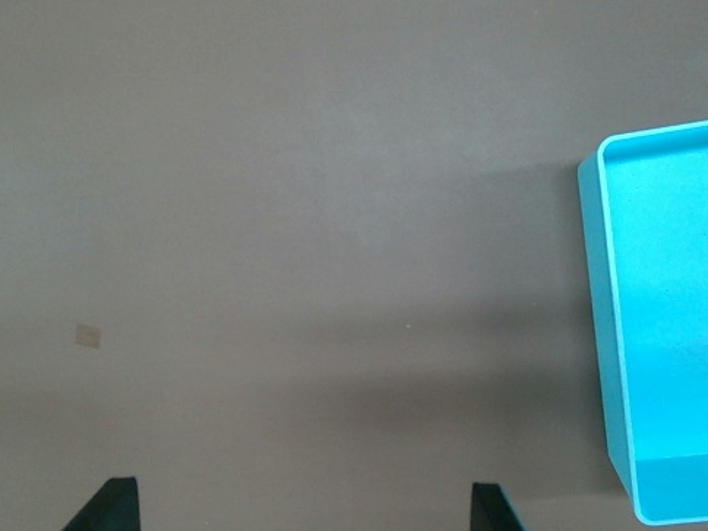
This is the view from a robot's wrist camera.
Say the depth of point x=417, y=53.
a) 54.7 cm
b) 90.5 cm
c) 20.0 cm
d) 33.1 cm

a

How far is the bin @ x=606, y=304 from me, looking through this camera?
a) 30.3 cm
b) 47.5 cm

b

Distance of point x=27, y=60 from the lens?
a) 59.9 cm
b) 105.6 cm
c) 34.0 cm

a

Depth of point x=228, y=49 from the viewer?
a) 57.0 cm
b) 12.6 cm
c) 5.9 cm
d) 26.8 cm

a

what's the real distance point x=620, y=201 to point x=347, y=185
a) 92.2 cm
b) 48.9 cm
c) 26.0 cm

c

